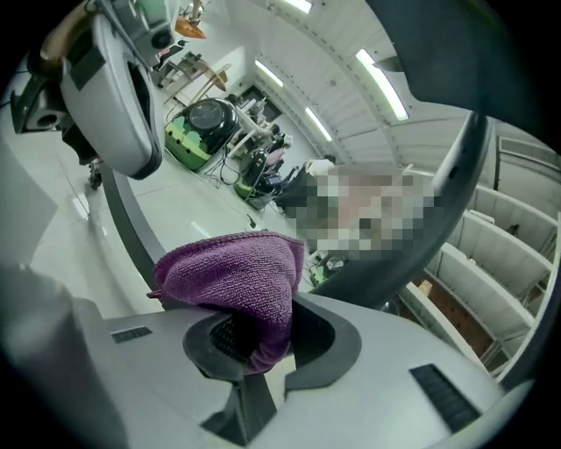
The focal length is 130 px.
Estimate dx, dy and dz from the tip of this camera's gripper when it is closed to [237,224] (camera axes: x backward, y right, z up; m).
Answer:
(-0.591, -0.203, 0.057)

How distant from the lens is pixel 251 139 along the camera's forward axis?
2.59m

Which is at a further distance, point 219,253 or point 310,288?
point 310,288

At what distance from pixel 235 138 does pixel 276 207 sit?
189.5 centimetres

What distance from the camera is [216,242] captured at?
0.279 feet

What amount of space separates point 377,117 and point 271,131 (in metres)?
2.36

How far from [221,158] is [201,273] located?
0.85 meters

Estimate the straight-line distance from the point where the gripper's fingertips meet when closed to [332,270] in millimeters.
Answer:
927

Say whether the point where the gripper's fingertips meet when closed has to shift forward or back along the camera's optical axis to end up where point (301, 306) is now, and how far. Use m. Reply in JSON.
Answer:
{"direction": "back", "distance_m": 0.029}

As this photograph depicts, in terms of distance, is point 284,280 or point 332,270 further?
point 332,270

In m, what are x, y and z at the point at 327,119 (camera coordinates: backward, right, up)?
(-3.566, 1.662, 3.473)

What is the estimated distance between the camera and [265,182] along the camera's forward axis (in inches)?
43.25

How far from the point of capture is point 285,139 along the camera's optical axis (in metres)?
2.50

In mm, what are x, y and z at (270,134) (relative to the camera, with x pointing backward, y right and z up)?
(-2491, -140, 1903)

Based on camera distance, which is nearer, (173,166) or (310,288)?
(173,166)

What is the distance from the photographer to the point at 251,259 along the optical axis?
0.08m

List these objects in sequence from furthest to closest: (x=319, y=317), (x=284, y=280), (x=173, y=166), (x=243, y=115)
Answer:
(x=243, y=115) → (x=173, y=166) → (x=284, y=280) → (x=319, y=317)

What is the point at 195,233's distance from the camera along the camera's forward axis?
38.6cm

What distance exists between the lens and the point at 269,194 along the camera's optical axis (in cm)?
111.3

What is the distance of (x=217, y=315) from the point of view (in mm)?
65

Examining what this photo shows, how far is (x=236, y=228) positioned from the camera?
647 millimetres

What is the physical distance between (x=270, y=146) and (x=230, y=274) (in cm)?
300.5

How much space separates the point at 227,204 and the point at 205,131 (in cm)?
40.9

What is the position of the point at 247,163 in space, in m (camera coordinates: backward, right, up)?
(-1.003, -0.237, 0.494)

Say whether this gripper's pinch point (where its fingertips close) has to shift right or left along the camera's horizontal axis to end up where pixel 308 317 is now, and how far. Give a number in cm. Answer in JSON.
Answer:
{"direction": "right", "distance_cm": 2.6}

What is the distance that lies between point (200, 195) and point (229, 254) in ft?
1.97

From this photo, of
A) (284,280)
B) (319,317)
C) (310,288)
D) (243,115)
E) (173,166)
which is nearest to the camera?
(319,317)
